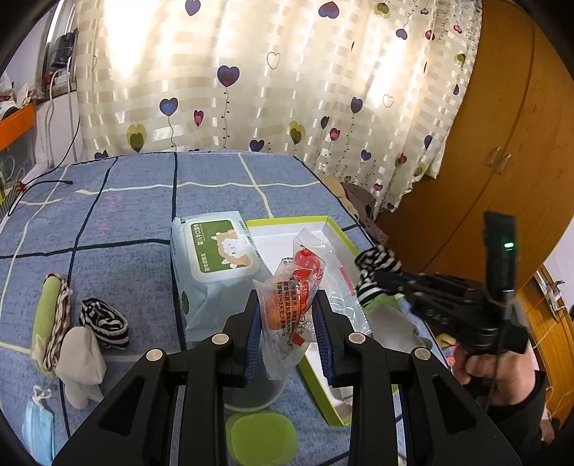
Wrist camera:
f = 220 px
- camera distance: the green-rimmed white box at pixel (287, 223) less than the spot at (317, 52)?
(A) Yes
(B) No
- A
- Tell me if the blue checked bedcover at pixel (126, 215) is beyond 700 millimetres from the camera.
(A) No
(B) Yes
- A
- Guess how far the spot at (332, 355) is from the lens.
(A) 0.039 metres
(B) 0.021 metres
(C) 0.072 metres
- C
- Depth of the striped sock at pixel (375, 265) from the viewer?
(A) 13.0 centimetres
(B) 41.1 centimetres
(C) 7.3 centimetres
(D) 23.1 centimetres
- D
